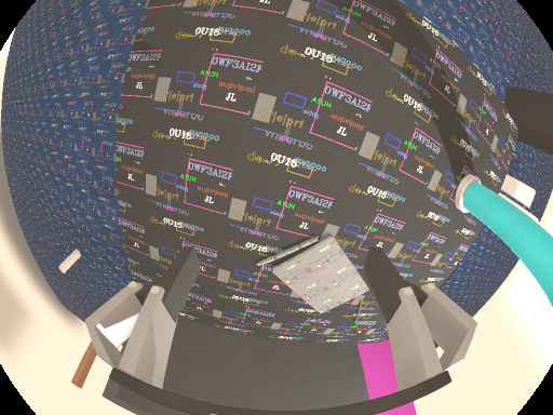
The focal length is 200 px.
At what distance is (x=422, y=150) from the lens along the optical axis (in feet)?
0.921

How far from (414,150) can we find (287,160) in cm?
23.0

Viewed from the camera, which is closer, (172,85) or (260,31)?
(260,31)

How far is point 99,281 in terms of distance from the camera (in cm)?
154.1

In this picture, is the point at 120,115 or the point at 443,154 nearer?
the point at 120,115

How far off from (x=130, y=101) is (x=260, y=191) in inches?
11.63

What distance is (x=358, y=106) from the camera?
257 millimetres

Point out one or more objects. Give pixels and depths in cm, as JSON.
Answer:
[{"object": "pen", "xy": [287, 251], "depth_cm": 36.9}, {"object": "book", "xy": [322, 276], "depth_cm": 39.7}]

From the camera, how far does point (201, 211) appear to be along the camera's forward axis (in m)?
0.342

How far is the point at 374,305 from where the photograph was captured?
1.550ft

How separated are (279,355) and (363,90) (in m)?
0.894

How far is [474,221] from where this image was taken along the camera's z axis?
1.136 feet

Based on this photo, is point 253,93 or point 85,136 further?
point 85,136

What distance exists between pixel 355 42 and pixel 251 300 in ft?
1.882

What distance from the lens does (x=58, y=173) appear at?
95.5cm

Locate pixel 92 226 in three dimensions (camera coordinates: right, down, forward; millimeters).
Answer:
(-1602, 164, 1183)

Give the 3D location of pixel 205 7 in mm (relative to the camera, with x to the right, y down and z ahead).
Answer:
(-111, -316, 181)

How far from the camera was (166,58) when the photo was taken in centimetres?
22.0
